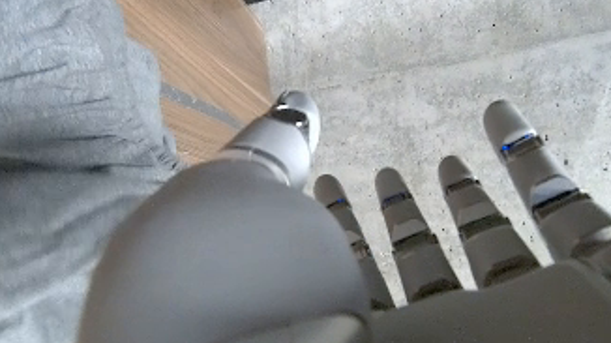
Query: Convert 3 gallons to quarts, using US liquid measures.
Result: 12 quarts
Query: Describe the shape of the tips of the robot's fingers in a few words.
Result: Rounded, like blunt domes
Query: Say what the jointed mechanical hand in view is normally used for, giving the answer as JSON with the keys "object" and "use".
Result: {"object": "robotic hand", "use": "grasping and handling objects"}
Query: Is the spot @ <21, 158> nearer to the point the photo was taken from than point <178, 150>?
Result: Yes
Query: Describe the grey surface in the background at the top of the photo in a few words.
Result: Speckled, concrete-like surface
